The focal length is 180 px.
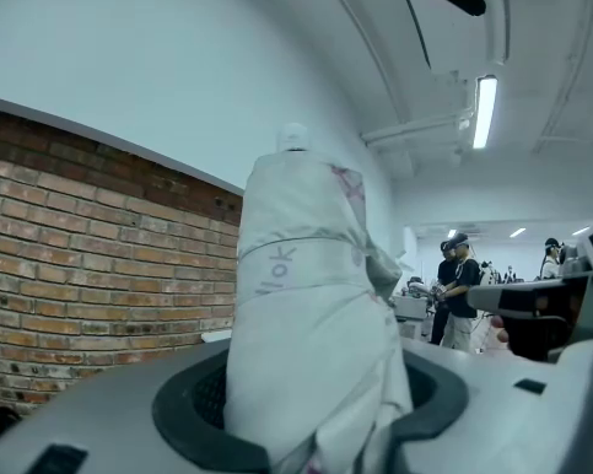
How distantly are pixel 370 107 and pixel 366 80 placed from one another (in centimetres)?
40.2

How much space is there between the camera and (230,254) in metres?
0.927

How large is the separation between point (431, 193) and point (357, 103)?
230.9 cm

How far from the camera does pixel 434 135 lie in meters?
2.192

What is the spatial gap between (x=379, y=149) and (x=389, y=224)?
4.436ft

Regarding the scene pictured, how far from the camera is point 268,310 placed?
0.072 metres

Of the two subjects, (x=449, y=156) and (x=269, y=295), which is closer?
(x=269, y=295)

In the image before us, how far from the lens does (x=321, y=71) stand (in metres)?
1.440

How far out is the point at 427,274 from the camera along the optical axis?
16.060 feet

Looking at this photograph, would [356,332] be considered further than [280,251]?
No

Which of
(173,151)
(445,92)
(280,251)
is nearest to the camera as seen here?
(280,251)

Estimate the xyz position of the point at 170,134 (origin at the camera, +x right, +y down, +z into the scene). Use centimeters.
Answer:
(-47.1, -38.1, 57.8)

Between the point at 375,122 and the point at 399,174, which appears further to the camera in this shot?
the point at 399,174

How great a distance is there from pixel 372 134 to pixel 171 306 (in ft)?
8.727

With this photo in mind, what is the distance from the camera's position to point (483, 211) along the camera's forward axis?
8.150ft

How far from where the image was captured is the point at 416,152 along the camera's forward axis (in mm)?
2883

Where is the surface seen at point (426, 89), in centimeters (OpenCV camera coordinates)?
(152.3, -182.0, 159.9)

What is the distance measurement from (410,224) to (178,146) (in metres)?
3.752

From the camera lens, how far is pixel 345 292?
0.073 meters

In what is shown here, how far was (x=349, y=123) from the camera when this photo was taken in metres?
1.880

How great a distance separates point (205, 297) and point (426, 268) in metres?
6.117

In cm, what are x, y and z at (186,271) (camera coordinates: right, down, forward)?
(-48.6, 14.9, 75.1)

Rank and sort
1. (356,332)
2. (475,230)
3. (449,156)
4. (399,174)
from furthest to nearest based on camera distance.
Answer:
(475,230) > (399,174) > (449,156) > (356,332)
